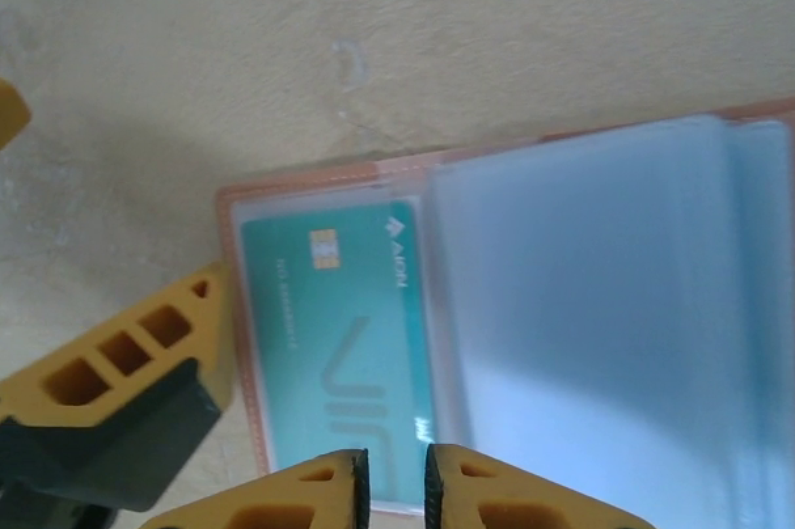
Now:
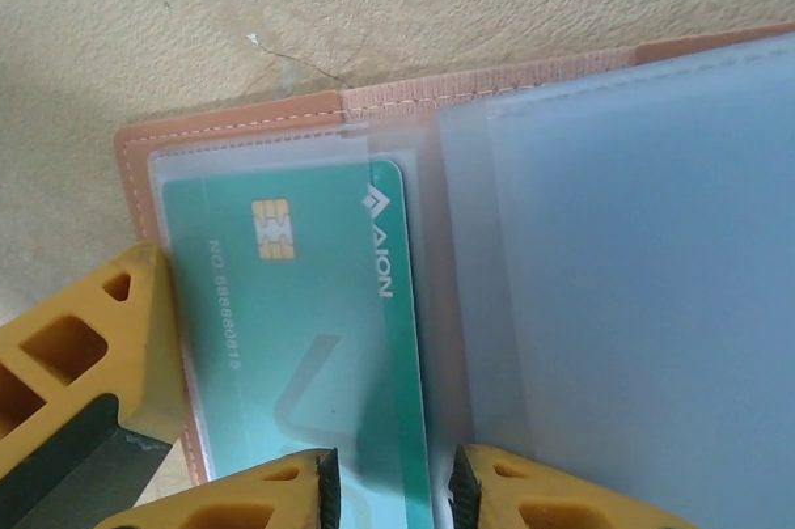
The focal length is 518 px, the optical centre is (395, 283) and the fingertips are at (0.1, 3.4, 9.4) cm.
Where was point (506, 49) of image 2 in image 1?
[502, 129]
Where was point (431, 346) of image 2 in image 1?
[434, 320]
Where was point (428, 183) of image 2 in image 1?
[429, 215]
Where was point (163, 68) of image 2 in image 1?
[276, 130]
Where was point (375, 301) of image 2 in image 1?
[394, 291]
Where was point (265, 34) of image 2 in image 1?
[351, 113]
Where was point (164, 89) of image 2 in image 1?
[275, 143]
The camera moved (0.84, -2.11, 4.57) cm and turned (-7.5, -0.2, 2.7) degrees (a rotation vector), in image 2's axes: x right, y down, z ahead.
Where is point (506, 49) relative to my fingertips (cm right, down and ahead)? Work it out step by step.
In image 1: (502, 129)
Lens distortion: small
Corrected for the turn = (502, 129) rotated by (7.5, 0.2, -2.7) degrees = (500, 46)
Parallax in x = 500 - 506 = -6 px, too small to triangulate
Depth by eye ≈ 7.5 cm
Right of the camera = (x - centre x) × depth / focal length = (506 - 395) × 7.5 / 518 = 1.6 cm
Down from the camera = (y - centre y) × depth / focal length = (49 - 283) × 7.5 / 518 = -3.4 cm
Offset = (right, down, depth) - fingertips = (1.6, -3.4, 7.5) - (0.1, 3.4, 9.4) = (1.5, -6.8, -1.9) cm
Between the fingers? no
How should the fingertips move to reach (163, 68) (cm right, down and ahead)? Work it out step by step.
In image 1: (276, 130)
Lens distortion: small
Corrected for the turn = (276, 130) rotated by (7.5, 0.2, -2.7) degrees = (263, 59)
Parallax in x = 263 - 163 = 100 px
Pixels from centre = 263 - 395 = -132 px
Depth = (focal length × move right - pixels from centre × move ahead) / parallax = (518 × 0.84 - (-132) × 4.57) / 100 = (435.12 - (-603.24)) / 100 = 1038.36 / 100 = 10.4 cm
Right of the camera = (x - centre x) × depth / focal length = (163 - 395) × 10.4 / 518 = -4.7 cm
Down from the camera = (y - centre y) × depth / focal length = (68 - 283) × 10.4 / 518 = -4.3 cm
Offset = (right, down, depth) - fingertips = (-4.7, -4.3, 10.4) - (0.1, 3.4, 9.4) = (-4.8, -7.7, 1.0) cm
Between the fingers? no
